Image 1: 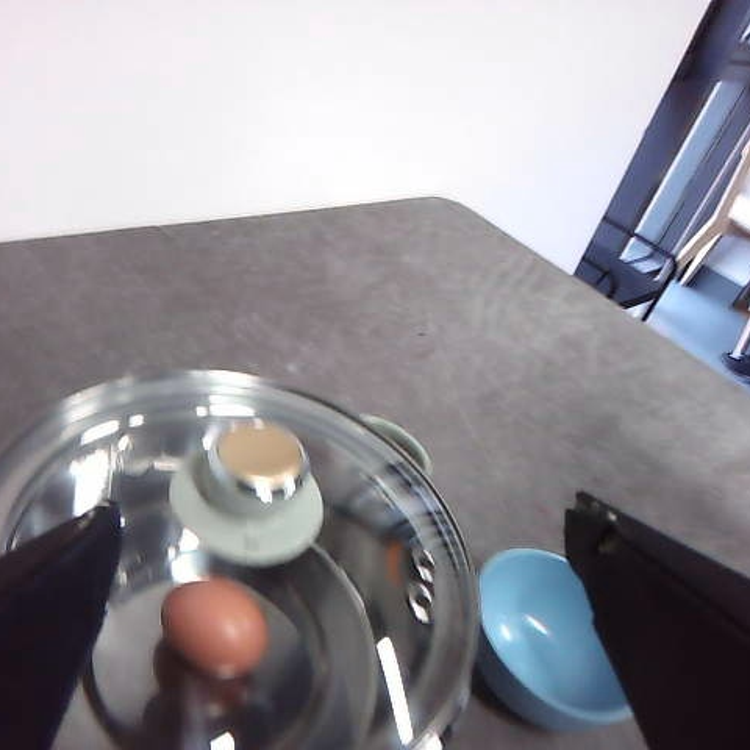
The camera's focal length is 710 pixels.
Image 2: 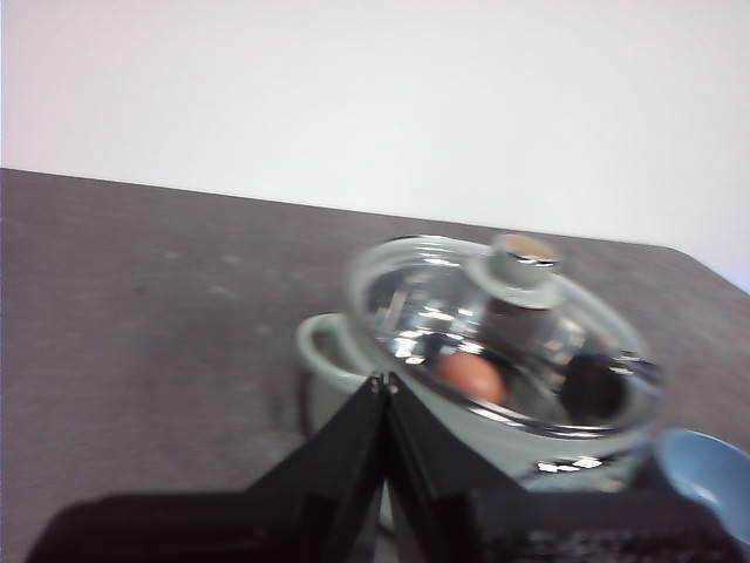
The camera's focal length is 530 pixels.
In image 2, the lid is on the right.
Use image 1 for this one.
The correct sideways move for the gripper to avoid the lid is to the right.
